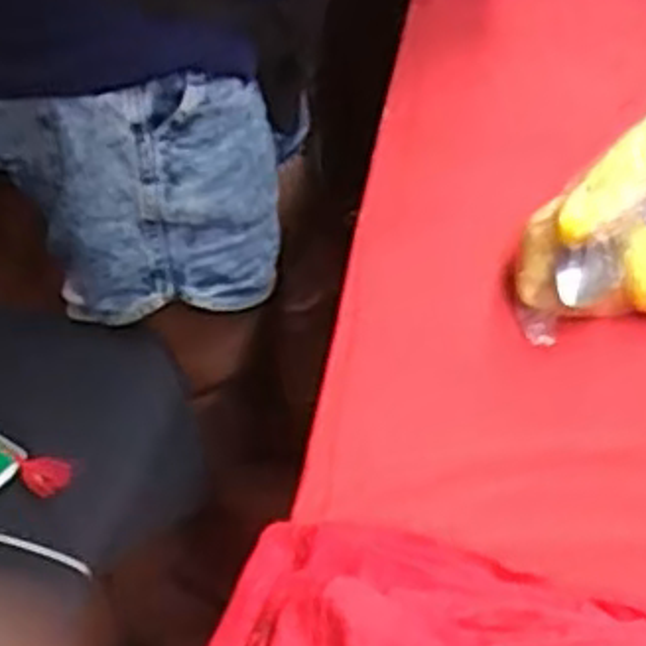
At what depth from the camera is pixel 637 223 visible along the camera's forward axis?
63.0 cm

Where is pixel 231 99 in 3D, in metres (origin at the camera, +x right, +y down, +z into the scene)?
(-0.068, -0.163, 0.837)

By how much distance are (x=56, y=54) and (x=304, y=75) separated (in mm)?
193

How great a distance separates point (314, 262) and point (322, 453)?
836 millimetres

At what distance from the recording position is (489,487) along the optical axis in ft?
1.866

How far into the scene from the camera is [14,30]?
2.899ft

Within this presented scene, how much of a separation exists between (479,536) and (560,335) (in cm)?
15.2

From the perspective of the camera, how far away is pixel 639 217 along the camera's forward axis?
629mm

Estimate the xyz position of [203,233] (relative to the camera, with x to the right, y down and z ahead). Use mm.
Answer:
(-94, -69, 882)

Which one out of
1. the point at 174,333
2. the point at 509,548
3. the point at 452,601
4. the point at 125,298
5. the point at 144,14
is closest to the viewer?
the point at 452,601

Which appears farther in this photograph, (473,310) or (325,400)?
(473,310)

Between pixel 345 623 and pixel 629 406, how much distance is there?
0.238 m

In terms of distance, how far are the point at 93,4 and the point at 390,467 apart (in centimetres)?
43.3

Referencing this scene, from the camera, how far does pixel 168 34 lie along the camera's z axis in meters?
0.815

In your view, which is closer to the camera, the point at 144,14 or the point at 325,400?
the point at 325,400

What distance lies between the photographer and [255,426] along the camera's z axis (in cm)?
152.5

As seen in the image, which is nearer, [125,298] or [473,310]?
[473,310]

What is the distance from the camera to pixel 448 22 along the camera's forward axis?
929mm

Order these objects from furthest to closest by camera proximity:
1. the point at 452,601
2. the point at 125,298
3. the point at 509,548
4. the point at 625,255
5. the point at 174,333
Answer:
1. the point at 174,333
2. the point at 125,298
3. the point at 625,255
4. the point at 509,548
5. the point at 452,601

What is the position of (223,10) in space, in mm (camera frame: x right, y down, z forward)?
(-70, -217, 801)

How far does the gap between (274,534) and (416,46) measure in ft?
1.645

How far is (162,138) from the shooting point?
0.818 m

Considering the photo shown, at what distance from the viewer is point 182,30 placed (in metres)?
0.819
